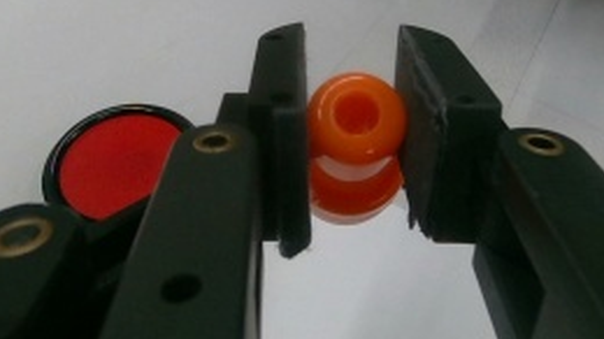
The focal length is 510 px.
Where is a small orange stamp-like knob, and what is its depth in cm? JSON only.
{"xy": [354, 114], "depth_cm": 10.4}
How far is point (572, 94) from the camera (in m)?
0.29
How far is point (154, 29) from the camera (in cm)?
29.1
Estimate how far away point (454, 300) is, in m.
0.20
